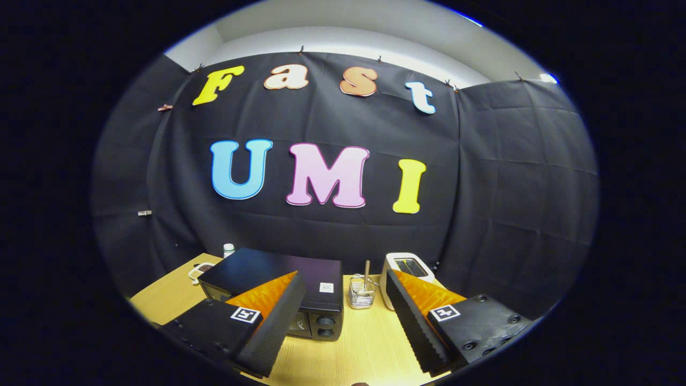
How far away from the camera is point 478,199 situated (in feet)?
2.84

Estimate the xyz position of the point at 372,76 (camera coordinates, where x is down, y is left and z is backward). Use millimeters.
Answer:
(-874, -153, -814)

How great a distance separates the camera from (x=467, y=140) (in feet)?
3.06

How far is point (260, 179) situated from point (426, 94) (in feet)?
3.93

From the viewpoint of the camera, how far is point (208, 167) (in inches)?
27.64

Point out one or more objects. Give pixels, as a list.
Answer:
- worktop (364, 343)
- toaster oven (286, 263)

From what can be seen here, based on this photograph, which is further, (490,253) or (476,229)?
(476,229)

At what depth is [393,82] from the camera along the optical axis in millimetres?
850

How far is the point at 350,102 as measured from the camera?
0.81 metres

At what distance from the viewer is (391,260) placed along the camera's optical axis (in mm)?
548

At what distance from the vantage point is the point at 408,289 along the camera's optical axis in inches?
4.00

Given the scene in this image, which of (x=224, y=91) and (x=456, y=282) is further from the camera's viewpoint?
(x=456, y=282)

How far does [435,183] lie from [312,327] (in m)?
1.01

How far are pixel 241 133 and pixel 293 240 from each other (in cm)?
68.9

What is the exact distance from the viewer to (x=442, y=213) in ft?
3.25

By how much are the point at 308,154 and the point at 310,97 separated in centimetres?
37.8

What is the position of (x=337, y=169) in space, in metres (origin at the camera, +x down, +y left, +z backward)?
(-0.169, 0.049, -0.843)
